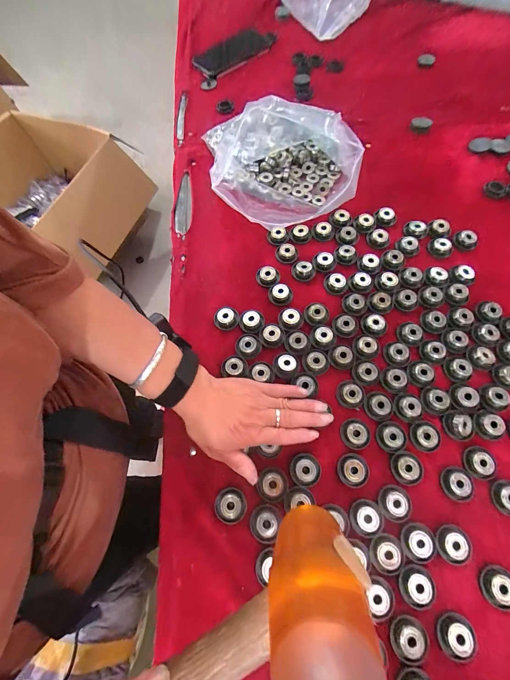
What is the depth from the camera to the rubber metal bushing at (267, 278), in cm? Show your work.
Edges: (255, 277), (279, 277)
Physical size parallel to the image plane ≈ 3.4 cm
Apparent size = 279 − 255 = 24 px
Focal length ≈ 290 px
Distance = focal length × physical size / apparent size = 290 × 3.4 / 24 = 41.1 cm
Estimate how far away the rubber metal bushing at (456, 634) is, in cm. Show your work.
Edges: (456, 613), (456, 661)
Physical size parallel to the image plane ≈ 4.5 cm
Apparent size = 661 − 613 = 48 px
Distance = focal length × physical size / apparent size = 290 × 4.5 / 48 = 27.2 cm
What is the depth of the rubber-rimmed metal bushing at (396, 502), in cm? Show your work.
Edges: (394, 486), (394, 522)
Physical size parallel to the image plane ≈ 3.7 cm
Apparent size = 522 − 486 = 36 px
Distance = focal length × physical size / apparent size = 290 × 3.7 / 36 = 29.8 cm
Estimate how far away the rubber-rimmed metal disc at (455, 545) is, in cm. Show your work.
Edges: (453, 525), (453, 564)
Physical size parallel to the image plane ≈ 3.8 cm
Apparent size = 564 − 525 = 39 px
Distance = focal length × physical size / apparent size = 290 × 3.8 / 39 = 28.3 cm
